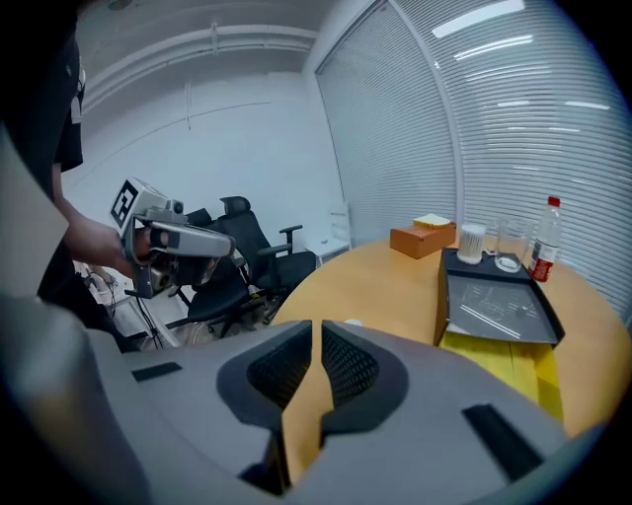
Prompt: Work out how far the point at (382, 195) is from the camera's viewpoint. Answer in centimetres. No need to be exact. Don't use digits.
Response: one hundred seven centimetres

Prompt: What's the distance to the point at (249, 245) from the camera position, in centimetres? No need to be exact. Don't use digits.
Response: one hundred sixteen centimetres

Prompt: If I'm looking through this camera, how far away is the point at (249, 261), in centimetres? No need to be exact. Don't use digits.
Response: one hundred ten centimetres

Prompt: how far apart the point at (320, 227) and the point at (376, 156)
Answer in centimetres. No need to be exact. Don't use digits.
Response: one hundred one centimetres

Prompt: Who's closer to the camera, the point at (376, 156) or the point at (238, 322)?
Response: the point at (376, 156)

Prompt: So how far away from us is the point at (320, 227) in this picture, in centimetres? No need to be exact. Don't use digits.
Response: one hundred seventy-eight centimetres

